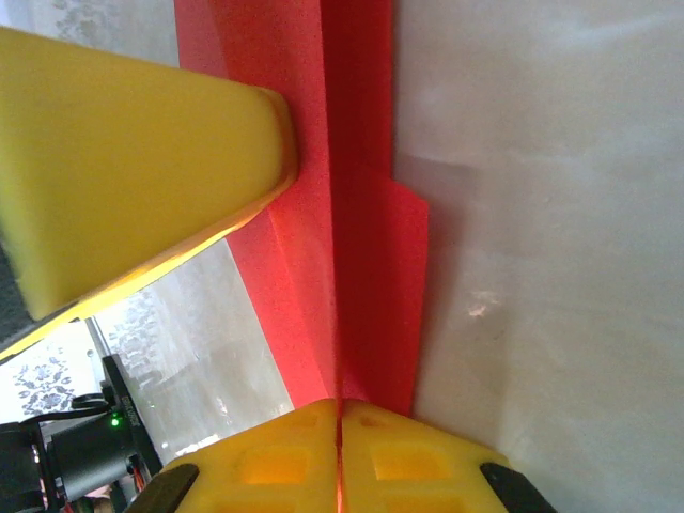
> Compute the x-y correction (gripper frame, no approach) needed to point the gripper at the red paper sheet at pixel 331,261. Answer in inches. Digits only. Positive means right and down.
(-0.1, -1.4)
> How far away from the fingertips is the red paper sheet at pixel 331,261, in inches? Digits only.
1.4
